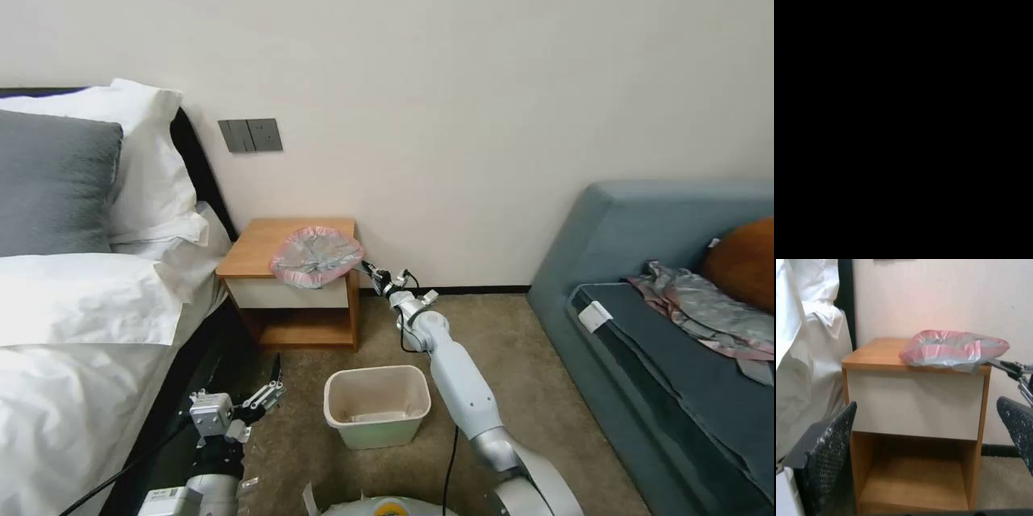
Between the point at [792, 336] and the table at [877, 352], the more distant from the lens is the table at [877, 352].
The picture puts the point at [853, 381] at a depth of 19.9 inches.
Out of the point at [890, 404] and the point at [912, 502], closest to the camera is the point at [890, 404].
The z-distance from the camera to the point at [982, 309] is 27.7 inches.
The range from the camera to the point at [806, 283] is 23.4 inches.
